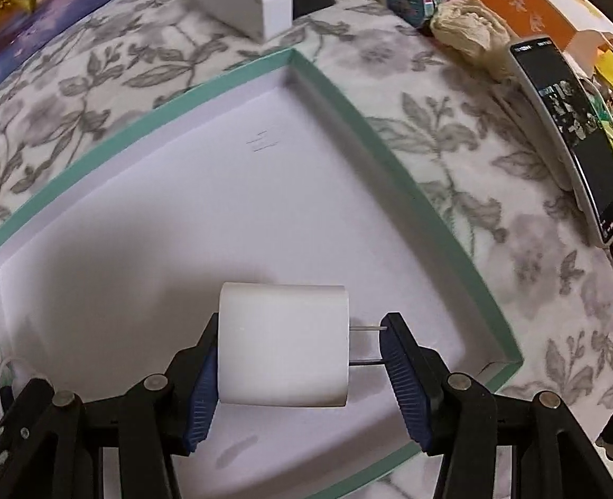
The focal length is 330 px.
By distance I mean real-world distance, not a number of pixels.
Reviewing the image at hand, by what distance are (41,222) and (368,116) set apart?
0.815 ft

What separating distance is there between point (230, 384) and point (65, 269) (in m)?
0.163

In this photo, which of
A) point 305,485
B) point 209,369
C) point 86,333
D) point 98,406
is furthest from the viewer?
point 86,333

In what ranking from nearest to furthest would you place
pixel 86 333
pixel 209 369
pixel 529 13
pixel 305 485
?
pixel 209 369 → pixel 305 485 → pixel 86 333 → pixel 529 13

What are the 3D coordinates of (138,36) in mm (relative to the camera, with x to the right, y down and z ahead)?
(-168, -210, 239)

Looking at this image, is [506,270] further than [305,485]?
Yes

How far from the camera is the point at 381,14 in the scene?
0.787 feet

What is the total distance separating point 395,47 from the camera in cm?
22.6

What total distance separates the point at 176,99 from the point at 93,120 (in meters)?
0.104

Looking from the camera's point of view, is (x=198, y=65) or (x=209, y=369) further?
(x=198, y=65)

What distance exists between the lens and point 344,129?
187 mm

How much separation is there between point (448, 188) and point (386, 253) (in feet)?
0.204

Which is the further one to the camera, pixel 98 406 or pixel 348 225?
pixel 348 225

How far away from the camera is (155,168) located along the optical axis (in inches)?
7.61

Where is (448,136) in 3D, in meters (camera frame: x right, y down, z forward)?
(0.099, -0.077, 0.200)

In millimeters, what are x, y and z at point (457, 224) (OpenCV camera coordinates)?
(92, -15, 181)

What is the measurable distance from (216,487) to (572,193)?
315 millimetres

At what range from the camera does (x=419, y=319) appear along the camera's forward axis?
0.165 metres

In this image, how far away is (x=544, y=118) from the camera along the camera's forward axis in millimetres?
167

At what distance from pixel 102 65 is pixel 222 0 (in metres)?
0.131

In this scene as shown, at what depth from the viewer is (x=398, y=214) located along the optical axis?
17.9 centimetres

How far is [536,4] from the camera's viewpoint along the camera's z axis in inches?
6.88

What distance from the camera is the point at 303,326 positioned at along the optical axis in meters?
0.100
